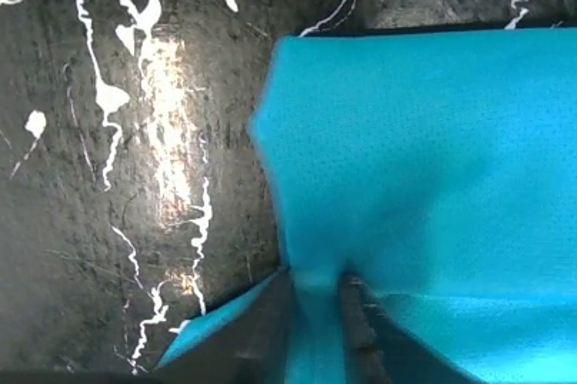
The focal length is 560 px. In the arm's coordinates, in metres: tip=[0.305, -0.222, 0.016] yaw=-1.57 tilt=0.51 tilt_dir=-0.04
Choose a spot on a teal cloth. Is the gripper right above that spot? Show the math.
Teal cloth: at (549, 197)
Spot straight below the gripper: (313, 288)
Gap right in the picture ≈ 0.052 m
Gap up in the picture ≈ 0.031 m
Picture right, in the arm's axes = (cos(yaw), sin(yaw)) = (cos(-1.57), sin(-1.57)) = (0.001, -1.000)
Picture up, in the arm's axes = (-sin(yaw), cos(yaw)) = (1.000, 0.001)
Move = gap right × picture right + gap up × picture up = 0.052 × (0.001, -1.000) + 0.031 × (1.000, 0.001) = (0.031, -0.052) m
Target = tip + move = (0.305, -0.222) + (0.031, -0.052) = (0.336, -0.274) m
Distance to move = √(0.031² + (-0.052)²) = 0.061 m
Lined up (within 0.02 m)? 0.061 ≥ 0.02, so no
